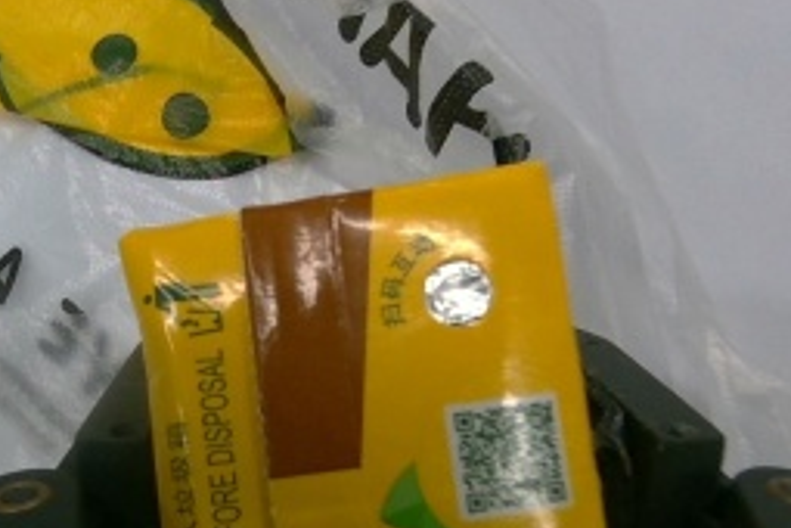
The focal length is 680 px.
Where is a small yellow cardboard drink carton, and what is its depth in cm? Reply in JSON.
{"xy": [383, 526], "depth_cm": 7.0}
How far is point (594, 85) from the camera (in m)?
0.165
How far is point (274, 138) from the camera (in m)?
0.172
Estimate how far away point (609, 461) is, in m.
0.080
